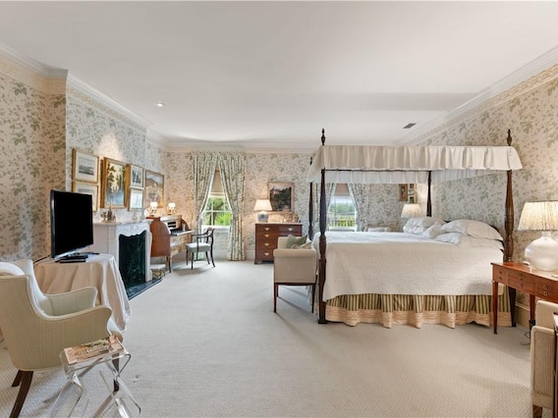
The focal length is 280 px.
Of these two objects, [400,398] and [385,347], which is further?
[385,347]

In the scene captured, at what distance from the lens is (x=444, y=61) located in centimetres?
305

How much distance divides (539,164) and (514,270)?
4.18 feet

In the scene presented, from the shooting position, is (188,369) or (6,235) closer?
(188,369)

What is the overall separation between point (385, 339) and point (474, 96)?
11.7 feet

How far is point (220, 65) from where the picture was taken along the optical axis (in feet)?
10.6

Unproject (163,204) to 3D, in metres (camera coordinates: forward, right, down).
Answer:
(7.10, -2.86, -0.11)

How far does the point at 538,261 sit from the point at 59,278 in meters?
4.78

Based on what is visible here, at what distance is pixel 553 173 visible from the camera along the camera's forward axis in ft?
9.68

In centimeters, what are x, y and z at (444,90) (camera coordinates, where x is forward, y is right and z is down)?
(384, 226, -162)

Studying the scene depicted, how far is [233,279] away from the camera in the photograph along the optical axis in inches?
216

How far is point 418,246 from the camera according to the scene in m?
3.47

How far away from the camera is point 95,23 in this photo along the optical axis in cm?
254

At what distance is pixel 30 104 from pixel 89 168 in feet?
3.20

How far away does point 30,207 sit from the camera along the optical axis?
346cm

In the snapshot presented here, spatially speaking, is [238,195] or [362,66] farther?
[238,195]

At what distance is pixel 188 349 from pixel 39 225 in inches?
99.2

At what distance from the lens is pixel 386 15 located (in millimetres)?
2317

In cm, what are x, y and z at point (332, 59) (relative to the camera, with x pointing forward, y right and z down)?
(305, 58, -161)

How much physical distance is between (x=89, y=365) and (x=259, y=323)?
2.00 meters

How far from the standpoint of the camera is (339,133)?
6.15 metres

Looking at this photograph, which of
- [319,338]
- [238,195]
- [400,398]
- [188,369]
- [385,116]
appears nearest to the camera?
[400,398]

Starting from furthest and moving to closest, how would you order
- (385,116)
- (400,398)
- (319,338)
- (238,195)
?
1. (238,195)
2. (385,116)
3. (319,338)
4. (400,398)
